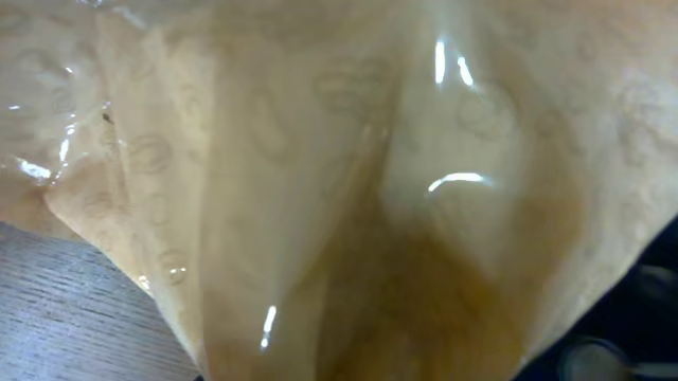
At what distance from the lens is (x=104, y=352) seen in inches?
4.53

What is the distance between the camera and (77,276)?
10.4 centimetres

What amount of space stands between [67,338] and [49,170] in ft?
0.199

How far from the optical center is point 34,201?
0.092 metres

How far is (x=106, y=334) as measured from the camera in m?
0.113

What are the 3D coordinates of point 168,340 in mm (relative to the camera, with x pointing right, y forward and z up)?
(-56, 112, -49)

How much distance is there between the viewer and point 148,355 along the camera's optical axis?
0.115 m

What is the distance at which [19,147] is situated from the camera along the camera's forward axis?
9.0 centimetres

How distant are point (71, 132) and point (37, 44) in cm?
2.3

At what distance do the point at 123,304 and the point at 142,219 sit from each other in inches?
1.36

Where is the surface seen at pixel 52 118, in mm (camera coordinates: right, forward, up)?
(-75, 89, 19)

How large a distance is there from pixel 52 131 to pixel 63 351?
0.250 ft

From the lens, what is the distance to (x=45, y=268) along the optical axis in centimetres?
10.4

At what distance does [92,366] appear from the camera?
0.116 metres

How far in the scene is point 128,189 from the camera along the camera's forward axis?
0.092 m

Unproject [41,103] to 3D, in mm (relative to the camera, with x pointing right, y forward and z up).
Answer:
(-77, 88, 23)
